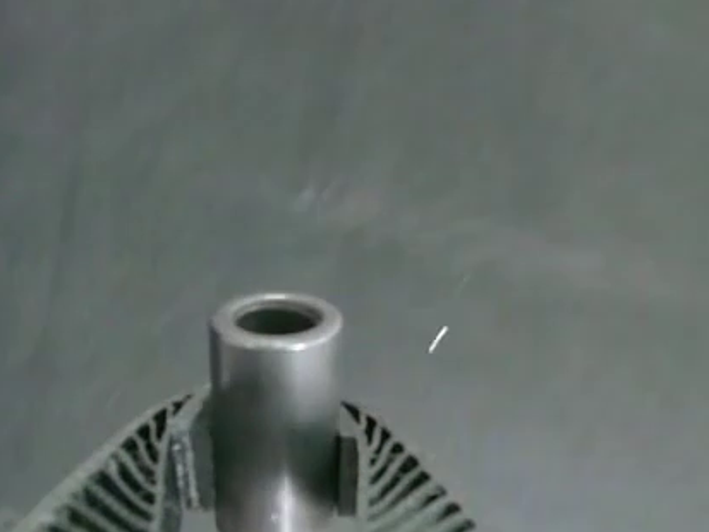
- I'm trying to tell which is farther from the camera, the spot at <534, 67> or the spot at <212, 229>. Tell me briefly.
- The spot at <534, 67> is the farther one.
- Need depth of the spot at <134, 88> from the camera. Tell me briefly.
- Maybe 312 mm.
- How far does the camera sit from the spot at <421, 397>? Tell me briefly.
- About 332 mm from the camera.
